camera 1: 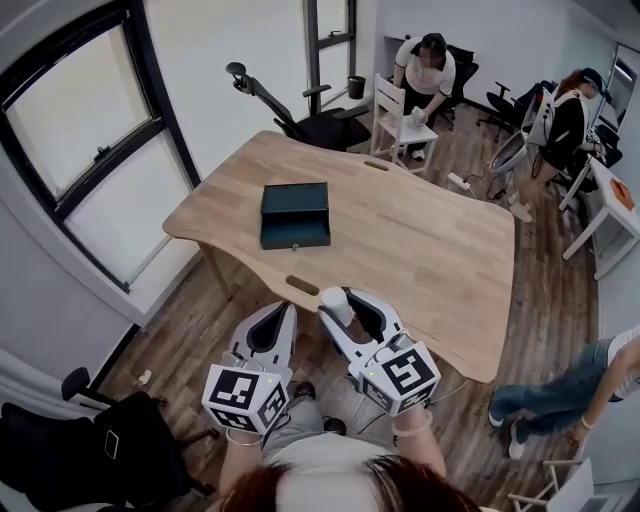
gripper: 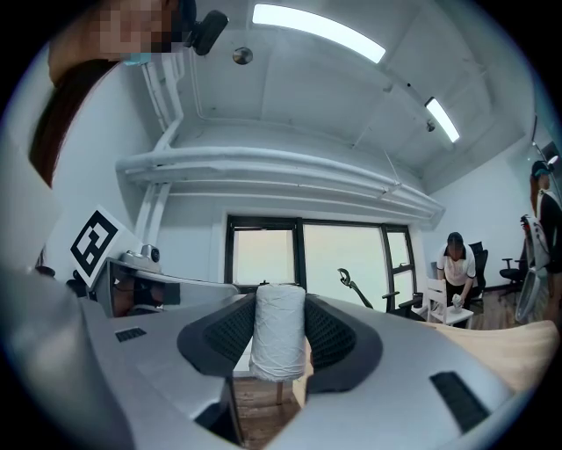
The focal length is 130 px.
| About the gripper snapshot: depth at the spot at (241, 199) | 1.41 meters |
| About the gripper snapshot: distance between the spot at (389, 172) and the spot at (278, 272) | 2.82 meters |
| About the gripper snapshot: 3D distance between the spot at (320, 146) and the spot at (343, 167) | 0.94 meters |
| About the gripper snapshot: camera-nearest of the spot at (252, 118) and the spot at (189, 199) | The spot at (189, 199) |
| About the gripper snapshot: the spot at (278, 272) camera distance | 1.59 meters |
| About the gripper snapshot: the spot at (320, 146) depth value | 1.83 meters |
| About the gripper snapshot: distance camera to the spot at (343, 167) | 1.16 meters |
